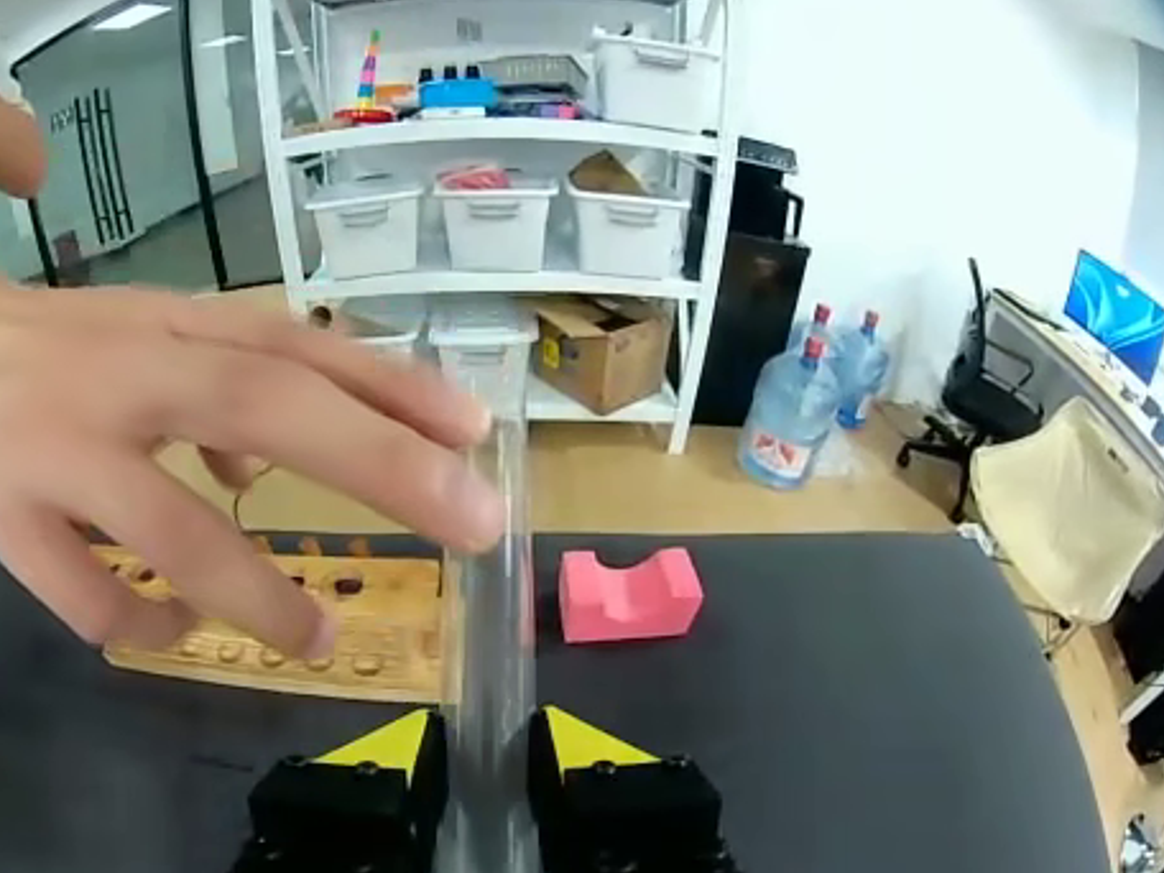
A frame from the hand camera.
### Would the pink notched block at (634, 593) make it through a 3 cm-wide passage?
nope

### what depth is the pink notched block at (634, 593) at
Roughly 12.5 in.

